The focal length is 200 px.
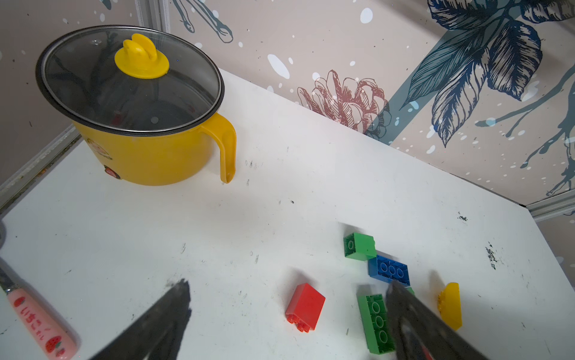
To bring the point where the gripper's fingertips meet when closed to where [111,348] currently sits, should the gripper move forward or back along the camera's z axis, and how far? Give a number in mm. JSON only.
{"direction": "back", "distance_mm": 35}

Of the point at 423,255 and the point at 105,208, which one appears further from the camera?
the point at 423,255

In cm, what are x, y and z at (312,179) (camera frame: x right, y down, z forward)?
(5.1, 0.7, 39.9)

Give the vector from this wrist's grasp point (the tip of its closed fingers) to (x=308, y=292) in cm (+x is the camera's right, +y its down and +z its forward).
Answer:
(2.9, 9.0, 16.5)

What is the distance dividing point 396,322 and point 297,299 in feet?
0.642

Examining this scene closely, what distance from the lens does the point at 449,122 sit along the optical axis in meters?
0.519

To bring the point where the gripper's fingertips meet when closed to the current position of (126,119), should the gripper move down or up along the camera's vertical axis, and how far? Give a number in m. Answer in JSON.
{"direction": "up", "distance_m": 0.101}

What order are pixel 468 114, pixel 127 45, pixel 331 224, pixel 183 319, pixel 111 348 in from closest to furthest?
pixel 111 348 → pixel 183 319 → pixel 127 45 → pixel 331 224 → pixel 468 114

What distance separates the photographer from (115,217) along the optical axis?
0.835 ft

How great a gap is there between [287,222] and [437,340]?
0.274 metres

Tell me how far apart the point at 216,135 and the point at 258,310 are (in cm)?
21.1

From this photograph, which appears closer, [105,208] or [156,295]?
[156,295]

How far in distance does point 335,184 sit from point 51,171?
431 millimetres

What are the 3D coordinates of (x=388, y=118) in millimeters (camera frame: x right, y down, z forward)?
(270, -141, 535)

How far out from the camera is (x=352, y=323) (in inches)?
11.43

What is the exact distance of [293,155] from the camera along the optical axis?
1.358 feet

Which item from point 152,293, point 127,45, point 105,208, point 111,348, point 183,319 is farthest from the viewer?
point 105,208

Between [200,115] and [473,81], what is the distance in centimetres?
56.6

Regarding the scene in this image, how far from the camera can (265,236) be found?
0.309 m

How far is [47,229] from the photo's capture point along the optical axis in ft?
0.744

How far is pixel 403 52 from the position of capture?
0.420 meters

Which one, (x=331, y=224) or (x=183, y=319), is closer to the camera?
(x=183, y=319)

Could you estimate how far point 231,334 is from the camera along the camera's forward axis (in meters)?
0.237

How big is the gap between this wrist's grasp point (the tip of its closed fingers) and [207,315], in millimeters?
200

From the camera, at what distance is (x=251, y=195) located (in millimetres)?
336

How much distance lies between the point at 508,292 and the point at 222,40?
0.805 m

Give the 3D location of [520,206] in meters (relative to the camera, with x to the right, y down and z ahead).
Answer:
(0.747, 0.092, 0.643)
